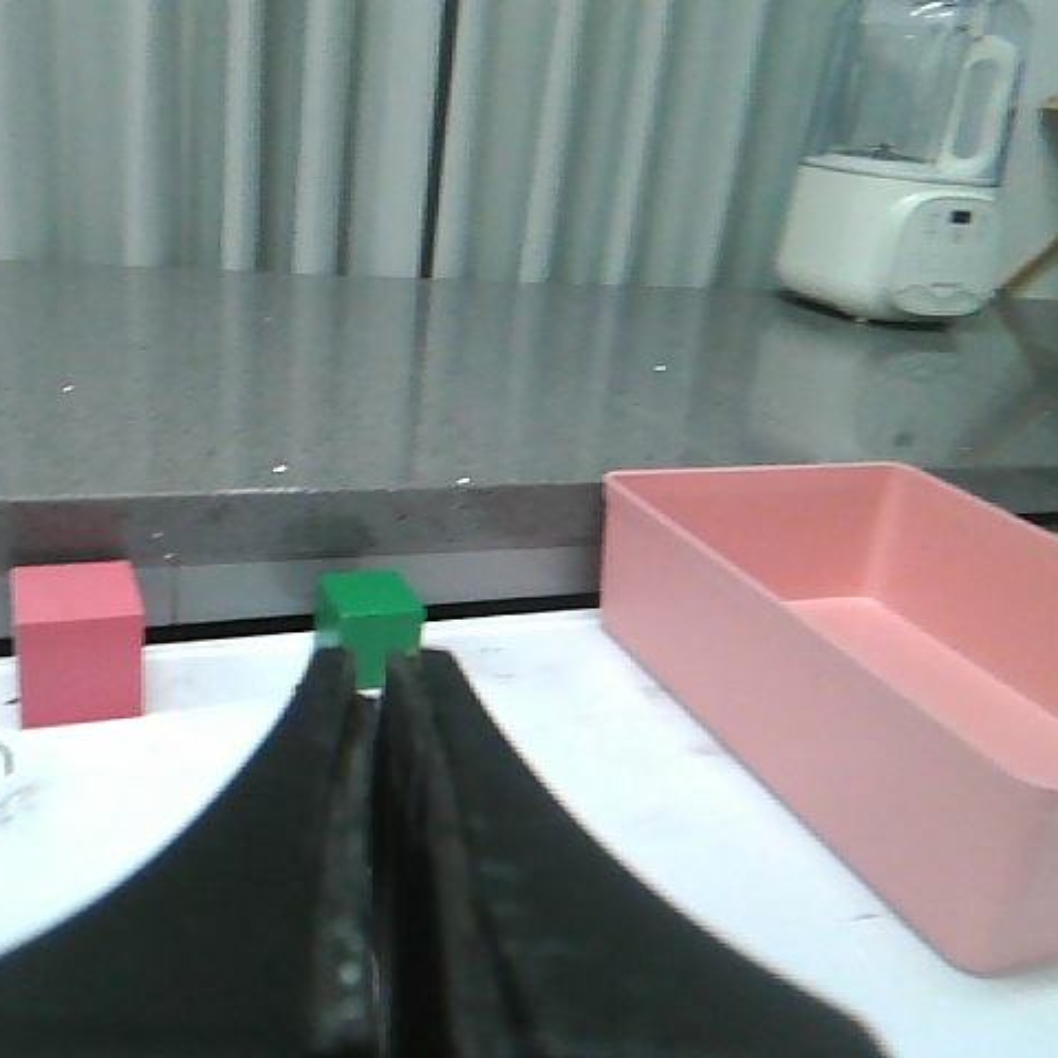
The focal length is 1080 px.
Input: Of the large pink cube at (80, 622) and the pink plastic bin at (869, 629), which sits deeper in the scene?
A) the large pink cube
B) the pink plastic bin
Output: B
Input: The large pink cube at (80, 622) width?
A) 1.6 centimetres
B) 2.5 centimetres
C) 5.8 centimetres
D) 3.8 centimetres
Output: C
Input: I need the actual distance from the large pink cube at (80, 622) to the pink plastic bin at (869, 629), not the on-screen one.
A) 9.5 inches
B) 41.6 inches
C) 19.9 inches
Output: C
